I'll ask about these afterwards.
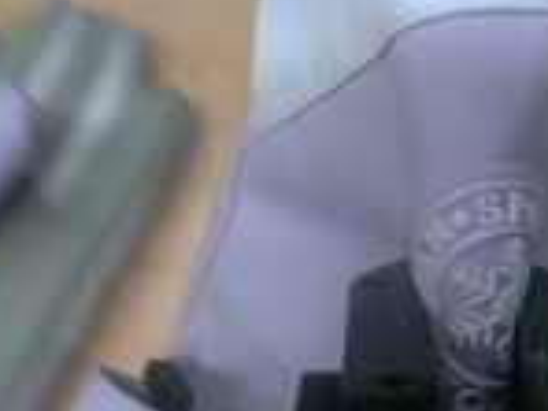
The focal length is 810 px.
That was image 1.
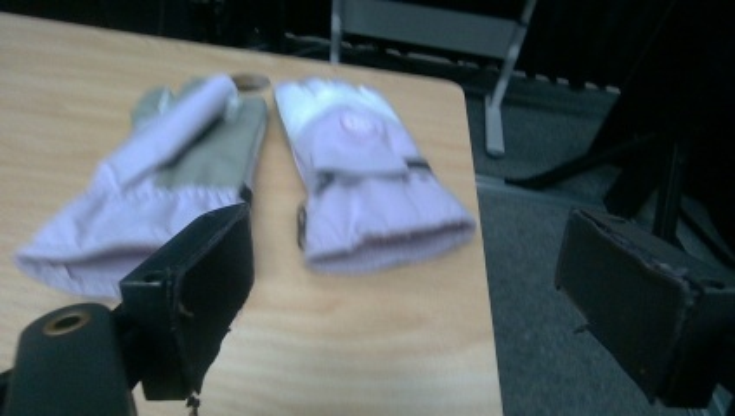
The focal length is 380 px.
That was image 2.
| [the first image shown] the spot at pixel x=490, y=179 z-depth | 8.4 cm. |
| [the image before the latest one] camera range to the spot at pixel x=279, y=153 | 11.7 cm. |
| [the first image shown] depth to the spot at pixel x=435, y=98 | 8.6 cm. |
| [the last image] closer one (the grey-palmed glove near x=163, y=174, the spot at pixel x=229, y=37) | The grey-palmed glove near x=163, y=174. |
